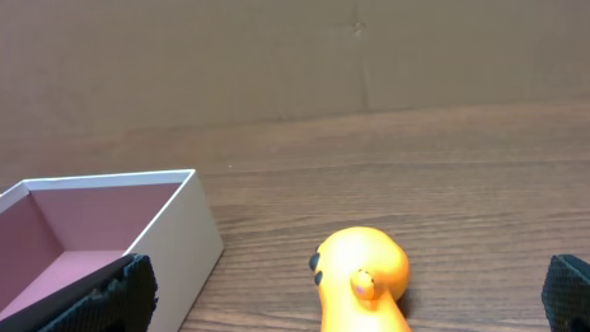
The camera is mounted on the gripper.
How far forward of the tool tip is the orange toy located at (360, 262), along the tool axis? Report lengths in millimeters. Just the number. 143
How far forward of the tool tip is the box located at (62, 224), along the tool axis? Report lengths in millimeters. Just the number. 257
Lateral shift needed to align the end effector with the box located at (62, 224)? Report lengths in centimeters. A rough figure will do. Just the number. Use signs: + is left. 28
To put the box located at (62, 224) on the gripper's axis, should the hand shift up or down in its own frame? down
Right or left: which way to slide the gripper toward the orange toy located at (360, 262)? right
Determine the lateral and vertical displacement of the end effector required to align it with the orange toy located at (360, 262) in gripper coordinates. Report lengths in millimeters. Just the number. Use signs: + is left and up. [-11, -126]
